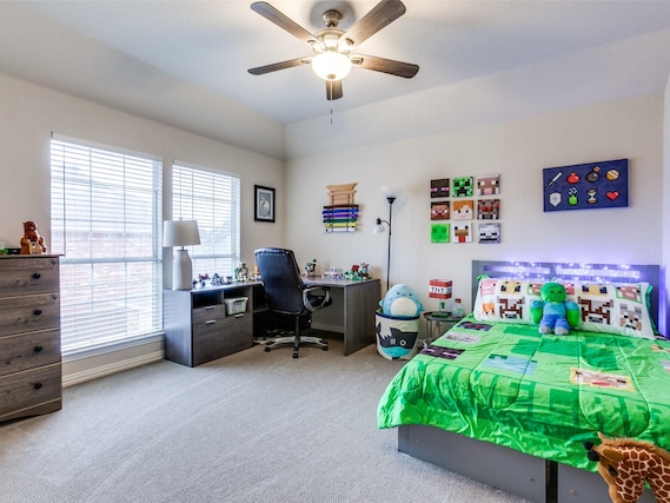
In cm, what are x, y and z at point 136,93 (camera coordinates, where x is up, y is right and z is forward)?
(139, -175, 312)

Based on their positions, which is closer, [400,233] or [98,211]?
[98,211]

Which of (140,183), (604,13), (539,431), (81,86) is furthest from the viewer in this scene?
(140,183)

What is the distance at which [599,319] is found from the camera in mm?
2616

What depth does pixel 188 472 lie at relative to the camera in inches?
73.2

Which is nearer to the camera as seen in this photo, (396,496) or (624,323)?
(396,496)

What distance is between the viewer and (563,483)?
1.55 metres

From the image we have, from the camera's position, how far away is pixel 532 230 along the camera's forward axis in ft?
11.1

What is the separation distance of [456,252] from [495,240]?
1.36 feet

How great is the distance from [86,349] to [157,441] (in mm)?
1408

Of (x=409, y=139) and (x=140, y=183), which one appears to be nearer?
(x=140, y=183)

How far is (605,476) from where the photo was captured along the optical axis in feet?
4.08

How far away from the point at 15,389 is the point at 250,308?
1994mm

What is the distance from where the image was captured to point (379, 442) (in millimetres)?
2126

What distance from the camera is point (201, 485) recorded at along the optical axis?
69.3 inches

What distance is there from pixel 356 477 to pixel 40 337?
7.56 feet

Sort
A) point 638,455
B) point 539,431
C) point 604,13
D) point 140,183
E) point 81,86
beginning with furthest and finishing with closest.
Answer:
point 140,183
point 81,86
point 604,13
point 539,431
point 638,455

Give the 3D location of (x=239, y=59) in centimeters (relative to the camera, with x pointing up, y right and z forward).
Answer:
(155, -77, 285)

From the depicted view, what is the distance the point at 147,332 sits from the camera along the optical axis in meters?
3.52

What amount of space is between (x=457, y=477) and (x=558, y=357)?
2.99 feet

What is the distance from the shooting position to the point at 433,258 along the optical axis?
3.94m

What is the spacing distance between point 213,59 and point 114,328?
252cm

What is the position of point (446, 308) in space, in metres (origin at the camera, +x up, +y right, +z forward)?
(-0.62, 1.23, 3.81)
